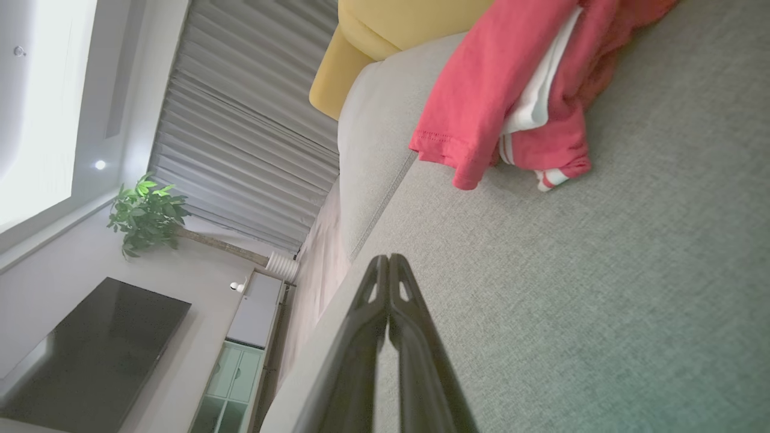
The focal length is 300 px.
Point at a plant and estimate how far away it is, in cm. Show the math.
Location: (144, 216)
Opposite edges: (132, 257), (160, 187)
Size in the image = sqrt((160 - 132)**2 + (257 - 187)**2) = 75 px
Actual size ~ 77.7 cm
Distance = focal length * actual size / size in the image = 300 * 77.7 / 75 = 310.8 cm
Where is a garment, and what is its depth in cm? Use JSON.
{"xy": [498, 91], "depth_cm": 16.5}
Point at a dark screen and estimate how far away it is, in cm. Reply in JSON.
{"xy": [91, 343], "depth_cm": 196.8}
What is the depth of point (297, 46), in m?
3.12
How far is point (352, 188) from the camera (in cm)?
77.1
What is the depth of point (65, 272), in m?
2.31
